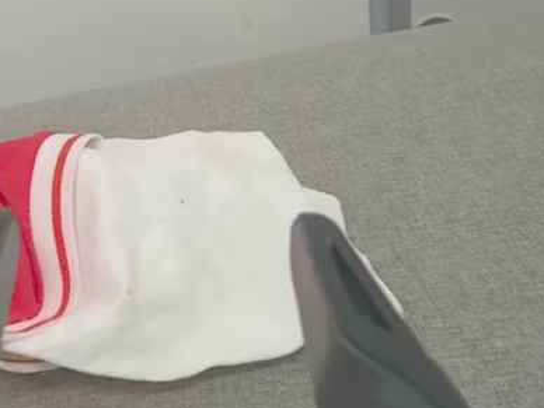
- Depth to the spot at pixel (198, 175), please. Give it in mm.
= 262
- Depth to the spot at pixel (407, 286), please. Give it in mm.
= 257
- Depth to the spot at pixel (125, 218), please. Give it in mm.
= 243
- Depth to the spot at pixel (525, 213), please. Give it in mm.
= 283
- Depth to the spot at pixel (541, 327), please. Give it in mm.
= 243
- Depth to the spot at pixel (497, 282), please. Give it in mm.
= 258
